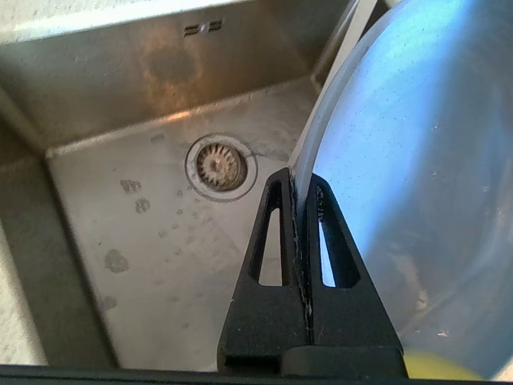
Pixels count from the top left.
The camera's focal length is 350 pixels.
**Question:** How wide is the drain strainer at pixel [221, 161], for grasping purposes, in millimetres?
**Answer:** approx. 118 millimetres

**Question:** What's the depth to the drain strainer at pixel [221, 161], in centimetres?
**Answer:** approx. 58.7 centimetres

